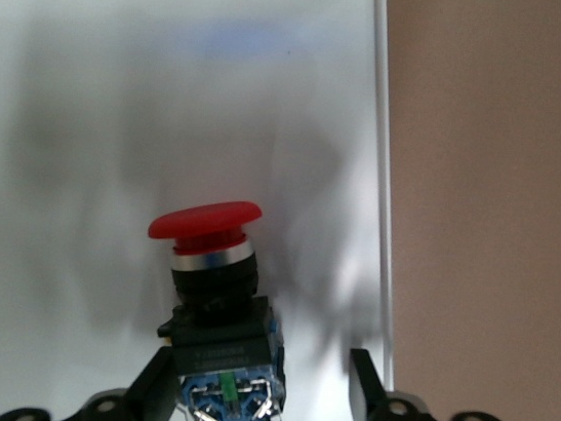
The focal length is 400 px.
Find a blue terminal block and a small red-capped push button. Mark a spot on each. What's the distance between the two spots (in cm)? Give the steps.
Blue terminal block: pixel (224, 334), depth ≈ 13.3 cm
Small red-capped push button: pixel (201, 230), depth ≈ 12.6 cm
Gap in the image plane ≈ 3.6 cm
Depth gap = 13.3 − 12.6 = 0.7 cm
Distance = √(gap in the image plane² + depth gap²) = √(3.6² + 0.7²) = 3.7 cm
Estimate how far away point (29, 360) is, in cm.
16.8
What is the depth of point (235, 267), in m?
0.132
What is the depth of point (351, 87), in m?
0.155
